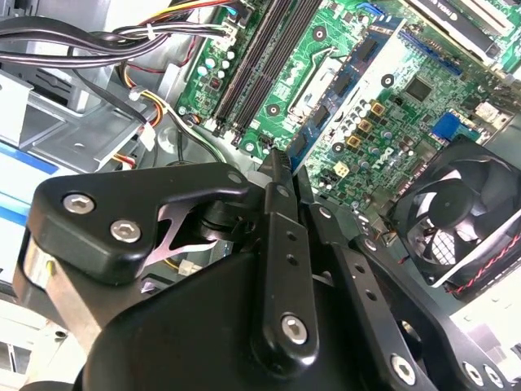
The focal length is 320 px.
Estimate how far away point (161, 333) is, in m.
0.06
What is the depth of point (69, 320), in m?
0.07
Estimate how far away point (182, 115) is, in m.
0.30
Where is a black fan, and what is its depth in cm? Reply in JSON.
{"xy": [464, 197], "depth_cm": 23.0}
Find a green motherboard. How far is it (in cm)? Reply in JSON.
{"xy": [364, 160], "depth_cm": 32.4}
